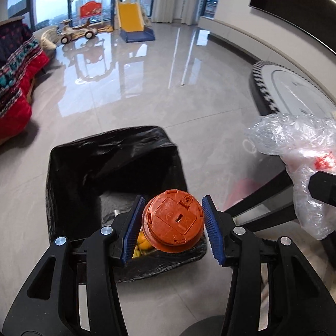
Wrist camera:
Between the orange cap at [173, 220] and the bin at [75, 165], the greater distance from the camera belongs to the bin.
To fit around the orange cap at [173, 220], the fingers should spread 37mm.
